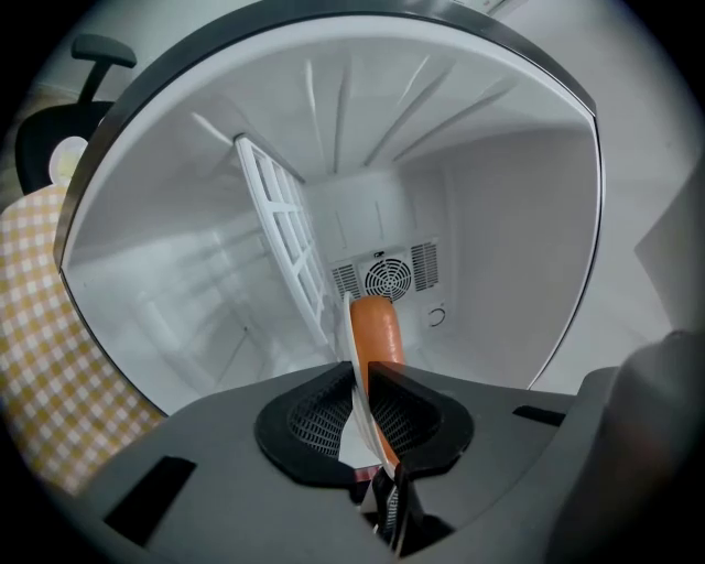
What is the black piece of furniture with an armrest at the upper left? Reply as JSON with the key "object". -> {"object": "chair"}
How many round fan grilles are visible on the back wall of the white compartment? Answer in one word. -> One
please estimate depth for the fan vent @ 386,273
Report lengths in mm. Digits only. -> 263
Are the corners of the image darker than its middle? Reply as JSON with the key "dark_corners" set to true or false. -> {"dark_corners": true}
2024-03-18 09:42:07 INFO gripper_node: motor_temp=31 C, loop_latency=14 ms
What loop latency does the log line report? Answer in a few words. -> 14 ms
